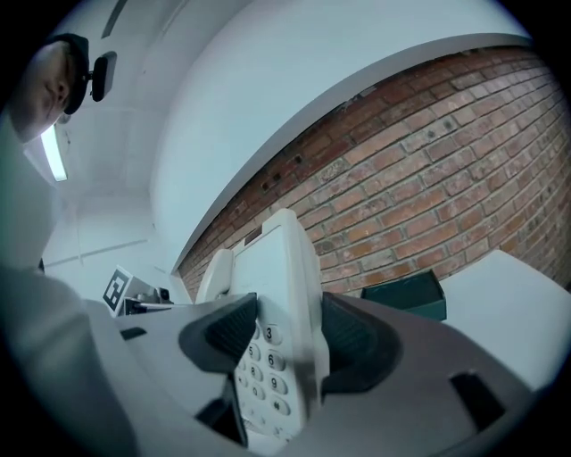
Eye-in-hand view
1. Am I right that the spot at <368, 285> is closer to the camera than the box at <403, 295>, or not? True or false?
false
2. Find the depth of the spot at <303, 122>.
about 37.8cm
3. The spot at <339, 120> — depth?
about 39.0cm
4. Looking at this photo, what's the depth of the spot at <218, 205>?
about 67.3cm
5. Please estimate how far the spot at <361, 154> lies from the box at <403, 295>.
about 45.6cm
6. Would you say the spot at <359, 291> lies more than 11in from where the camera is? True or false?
true
